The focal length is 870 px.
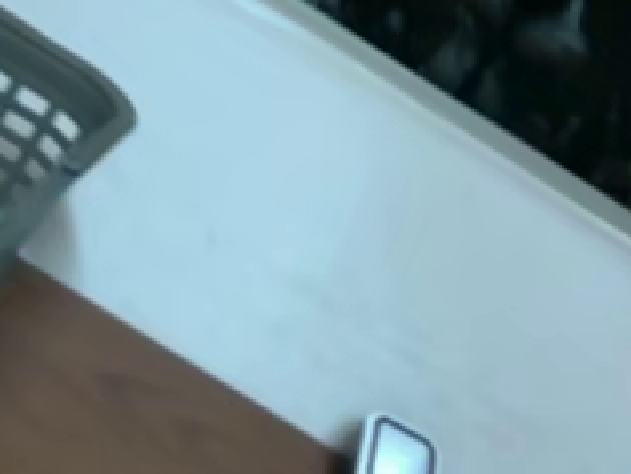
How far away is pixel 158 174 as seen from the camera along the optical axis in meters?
0.86

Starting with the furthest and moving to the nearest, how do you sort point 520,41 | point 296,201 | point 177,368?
1. point 177,368
2. point 296,201
3. point 520,41

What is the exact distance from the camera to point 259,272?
2.923 feet

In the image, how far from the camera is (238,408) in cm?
92.0

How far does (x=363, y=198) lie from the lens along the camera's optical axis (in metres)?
0.85

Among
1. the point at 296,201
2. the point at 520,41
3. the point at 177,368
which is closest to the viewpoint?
the point at 520,41

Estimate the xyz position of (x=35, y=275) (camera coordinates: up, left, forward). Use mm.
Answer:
(-40, 295, 904)

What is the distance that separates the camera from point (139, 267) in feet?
2.96

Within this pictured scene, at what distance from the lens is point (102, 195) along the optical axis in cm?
87.7

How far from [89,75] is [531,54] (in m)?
0.40

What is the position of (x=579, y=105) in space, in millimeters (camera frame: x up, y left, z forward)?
(123, -244, 808)

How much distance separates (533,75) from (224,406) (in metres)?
0.45

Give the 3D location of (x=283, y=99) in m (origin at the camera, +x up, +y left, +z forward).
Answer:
(0.132, 0.032, 0.823)

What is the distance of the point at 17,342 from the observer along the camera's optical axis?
80.5 centimetres

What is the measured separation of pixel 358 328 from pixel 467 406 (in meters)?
0.14

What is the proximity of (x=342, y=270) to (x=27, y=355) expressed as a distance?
31.4 centimetres

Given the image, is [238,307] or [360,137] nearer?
[360,137]

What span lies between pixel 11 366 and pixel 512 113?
51.5 centimetres

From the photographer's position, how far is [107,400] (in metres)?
0.81

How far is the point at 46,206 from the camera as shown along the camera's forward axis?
50.4 cm

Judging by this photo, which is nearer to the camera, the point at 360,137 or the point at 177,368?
the point at 360,137

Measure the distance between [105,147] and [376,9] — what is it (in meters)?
0.33

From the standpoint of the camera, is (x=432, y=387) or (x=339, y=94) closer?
(x=339, y=94)
